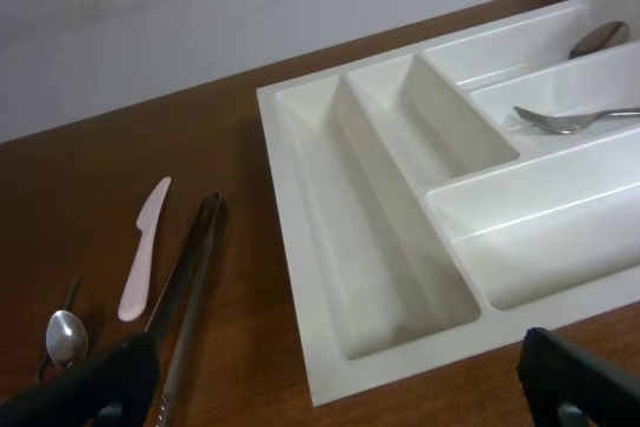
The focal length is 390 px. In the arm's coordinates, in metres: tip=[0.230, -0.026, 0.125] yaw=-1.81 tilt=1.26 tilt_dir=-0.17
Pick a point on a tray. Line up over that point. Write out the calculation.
Tray: at (478, 229)
Where the gripper would land: below the picture
Offset right in the picture ≈ 0.077 m
Offset up in the picture ≈ 0.148 m
Picture right, in the arm's axes = (cos(yaw), sin(yaw)) = (cos(-1.81), sin(-1.81)) = (-0.237, -0.972)
Picture up, in the arm's axes = (-sin(yaw), cos(yaw)) = (0.972, -0.237)
Move = offset right × picture right + offset up × picture up = 0.077 × (-0.237, -0.972) + 0.148 × (0.972, -0.237) = (0.126, -0.110) m
Goal = tip + move = (0.230, -0.026) + (0.126, -0.110) = (0.356, -0.136) m
Length of the move = √(0.126² + (-0.110)²) = 0.167 m
Already lined up (within 0.02 m)? 0.167 ≥ 0.02, so no
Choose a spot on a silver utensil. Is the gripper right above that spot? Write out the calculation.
Silver utensil: at (565, 125)
Where the gripper would land: below the picture
Offset right in the picture ≈ 0.183 m
Offset up in the picture ≈ 0.264 m
Picture right, in the arm's axes = (cos(yaw), sin(yaw)) = (cos(-1.81), sin(-1.81)) = (-0.237, -0.972)
Picture up, in the arm's axes = (-sin(yaw), cos(yaw)) = (0.972, -0.237)
Move = offset right × picture right + offset up × picture up = 0.183 × (-0.237, -0.972) + 0.264 × (0.972, -0.237) = (0.213, -0.240) m
Goal = tip + move = (0.230, -0.026) + (0.213, -0.240) = (0.443, -0.266) m
Length of the move = √(0.213² + (-0.240)²) = 0.321 m
Lined up (within 0.02 m)? 0.321 ≥ 0.02, so no
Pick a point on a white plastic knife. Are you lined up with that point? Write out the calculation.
White plastic knife: at (133, 301)
Where the gripper would land: below the picture
Offset right in the picture ≈ -0.186 m
Offset up in the picture ≈ 0.116 m
Picture right, in the arm's axes = (cos(yaw), sin(yaw)) = (cos(-1.81), sin(-1.81)) = (-0.237, -0.972)
Picture up, in the arm's axes = (-sin(yaw), cos(yaw)) = (0.972, -0.237)
Move = offset right × picture right + offset up × picture up = -0.186 × (-0.237, -0.972) + 0.116 × (0.972, -0.237) = (0.157, 0.153) m
Goal = tip + move = (0.230, -0.026) + (0.157, 0.153) = (0.387, 0.127) m
Length of the move = √(0.157² + 0.153²) = 0.219 m
Lined up (within 0.02 m)? 0.219 ≥ 0.02, so no
